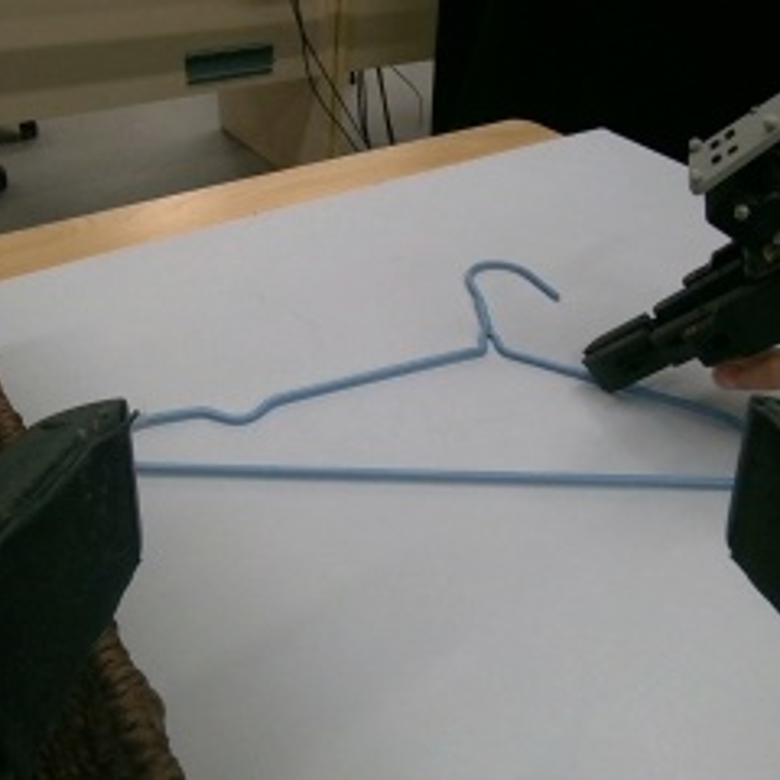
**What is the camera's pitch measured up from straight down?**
50 degrees

